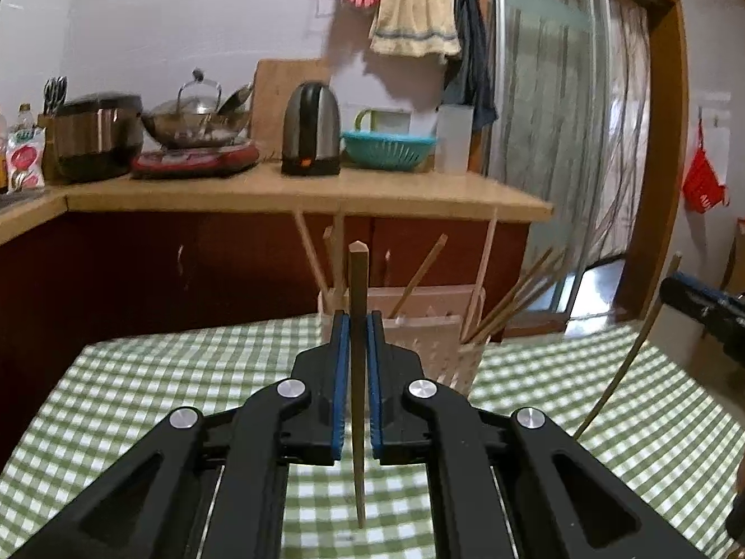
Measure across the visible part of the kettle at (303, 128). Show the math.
Actual size ≈ 13.9 cm
Opposite edges: (283, 128), (340, 129)
Size in pixels = √((340 − 283)² + (129 − 128)²) = 57 px
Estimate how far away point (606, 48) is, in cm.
120.4
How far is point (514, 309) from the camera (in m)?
0.318
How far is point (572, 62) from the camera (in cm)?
138.0
